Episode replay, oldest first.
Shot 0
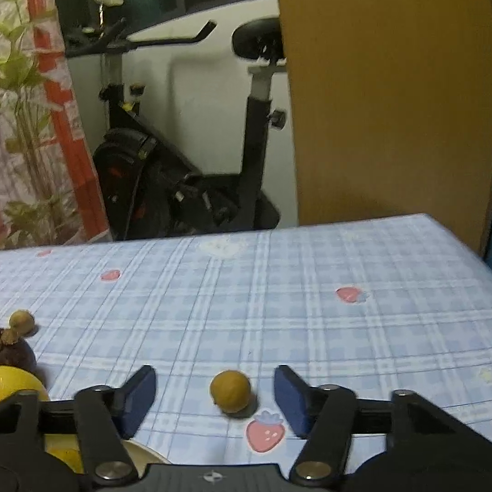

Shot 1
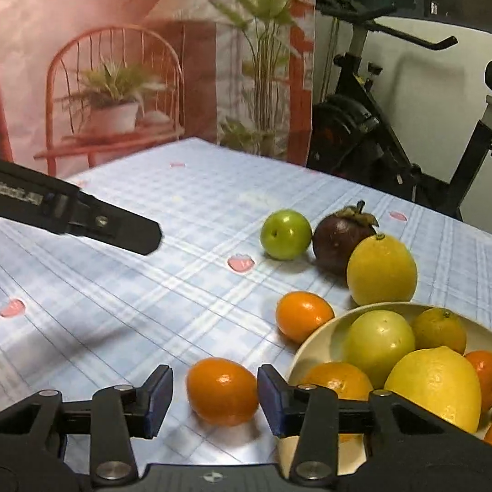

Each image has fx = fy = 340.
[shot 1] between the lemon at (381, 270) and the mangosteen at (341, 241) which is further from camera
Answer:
I think the mangosteen.
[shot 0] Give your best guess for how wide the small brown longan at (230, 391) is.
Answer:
Looks like 25 millimetres.
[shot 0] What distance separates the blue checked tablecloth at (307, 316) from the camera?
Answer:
Approximately 275 millimetres.
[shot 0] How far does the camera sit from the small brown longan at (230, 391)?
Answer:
Around 201 millimetres.
